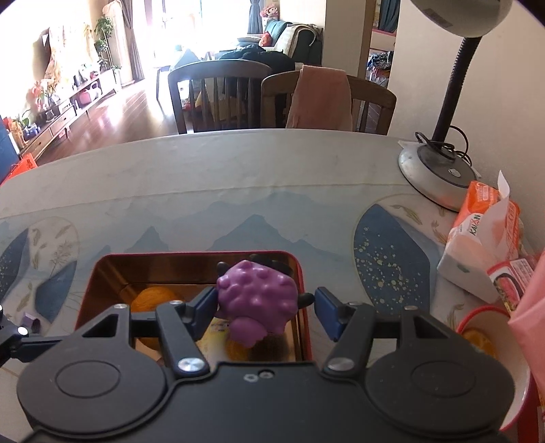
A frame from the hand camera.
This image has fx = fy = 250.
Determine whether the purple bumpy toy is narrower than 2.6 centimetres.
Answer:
nope
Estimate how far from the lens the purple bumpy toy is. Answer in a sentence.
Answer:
The picture puts the purple bumpy toy at a depth of 12.2 centimetres.
